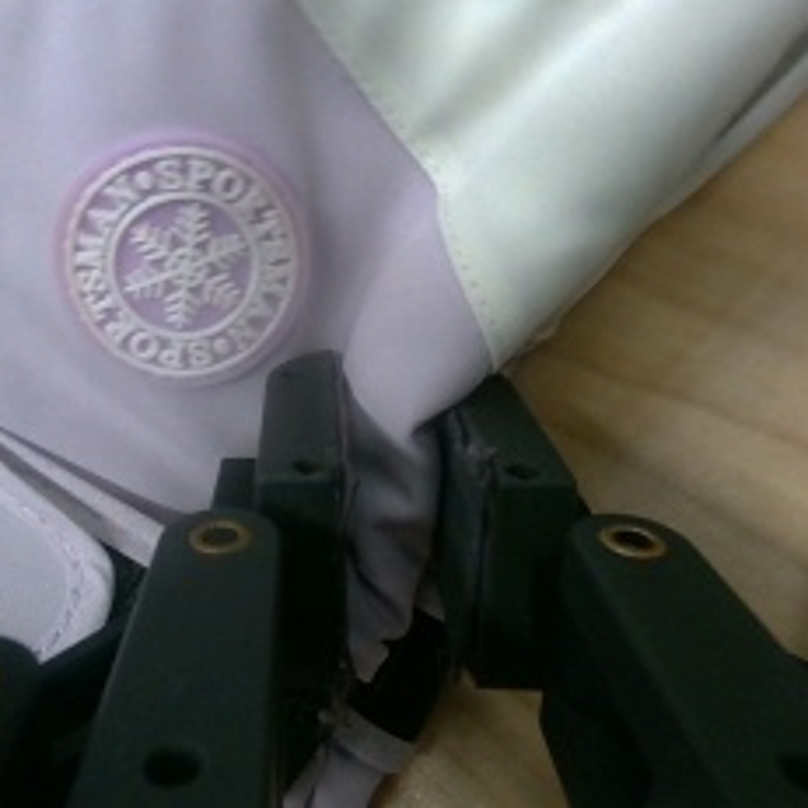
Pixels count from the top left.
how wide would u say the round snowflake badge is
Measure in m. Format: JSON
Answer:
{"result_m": 0.028}
